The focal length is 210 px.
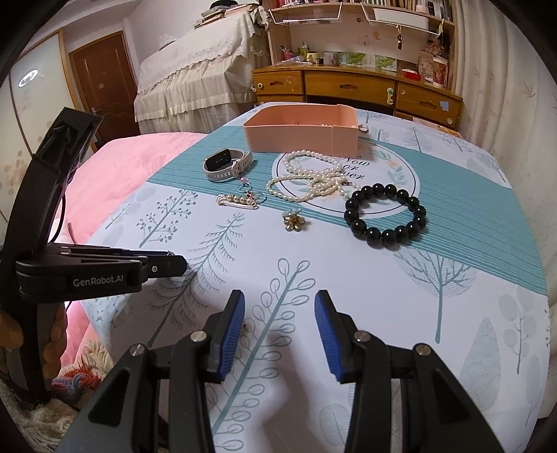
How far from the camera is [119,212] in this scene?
0.276 m

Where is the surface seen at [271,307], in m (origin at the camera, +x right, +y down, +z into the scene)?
(-0.006, 0.051, 0.156)

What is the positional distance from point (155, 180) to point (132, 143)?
3.474ft

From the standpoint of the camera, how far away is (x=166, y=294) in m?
0.172

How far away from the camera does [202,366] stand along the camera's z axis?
6.5 cm

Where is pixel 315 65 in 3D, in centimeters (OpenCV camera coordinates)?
(20.7, -100.0, 90.6)

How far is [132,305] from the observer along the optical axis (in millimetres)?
167

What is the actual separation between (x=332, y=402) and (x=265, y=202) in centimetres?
20.2

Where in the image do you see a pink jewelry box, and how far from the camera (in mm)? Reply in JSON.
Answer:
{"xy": [301, 134], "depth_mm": 276}

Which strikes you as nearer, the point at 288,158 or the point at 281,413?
the point at 281,413

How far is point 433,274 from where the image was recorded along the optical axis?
0.151 metres

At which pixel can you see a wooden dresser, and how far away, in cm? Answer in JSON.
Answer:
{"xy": [355, 87], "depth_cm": 81.5}

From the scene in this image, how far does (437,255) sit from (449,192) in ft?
0.410

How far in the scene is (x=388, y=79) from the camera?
27.30 inches

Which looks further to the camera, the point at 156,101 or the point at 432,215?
the point at 156,101

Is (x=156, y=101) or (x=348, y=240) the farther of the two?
(x=156, y=101)

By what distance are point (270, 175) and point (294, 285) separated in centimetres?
16.2

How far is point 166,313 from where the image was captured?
6.27 inches

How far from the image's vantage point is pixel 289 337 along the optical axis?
139 mm
